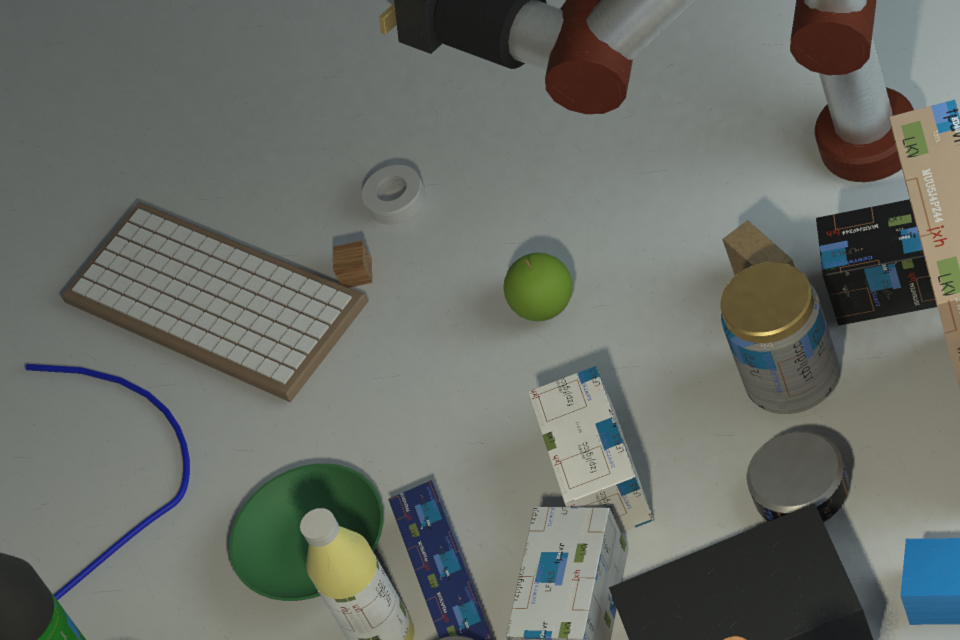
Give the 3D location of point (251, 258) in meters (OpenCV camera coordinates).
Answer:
(-0.224, -0.060, 2.923)

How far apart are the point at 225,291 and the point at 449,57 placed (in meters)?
0.349

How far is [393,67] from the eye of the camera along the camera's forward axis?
3.050 metres

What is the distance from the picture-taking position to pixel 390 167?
2941 millimetres

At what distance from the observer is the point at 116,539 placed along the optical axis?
2.780m

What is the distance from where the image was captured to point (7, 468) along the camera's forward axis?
2871 millimetres

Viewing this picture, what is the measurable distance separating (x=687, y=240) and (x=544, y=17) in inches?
11.99

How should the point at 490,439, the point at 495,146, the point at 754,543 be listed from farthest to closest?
1. the point at 495,146
2. the point at 490,439
3. the point at 754,543

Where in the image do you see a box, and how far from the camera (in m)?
(568, 576), 2.528 m

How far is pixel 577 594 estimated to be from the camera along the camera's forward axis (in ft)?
8.249

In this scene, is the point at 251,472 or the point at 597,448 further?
the point at 251,472

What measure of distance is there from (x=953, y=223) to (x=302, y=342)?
2.432 feet

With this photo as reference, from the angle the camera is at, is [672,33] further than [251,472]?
Yes

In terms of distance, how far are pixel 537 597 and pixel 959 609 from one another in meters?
0.353

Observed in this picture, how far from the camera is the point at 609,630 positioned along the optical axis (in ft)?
8.388

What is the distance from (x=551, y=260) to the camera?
2.765 m

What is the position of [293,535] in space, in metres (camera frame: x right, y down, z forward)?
(-0.170, 0.197, 2.719)

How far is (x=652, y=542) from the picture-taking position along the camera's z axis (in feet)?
8.559
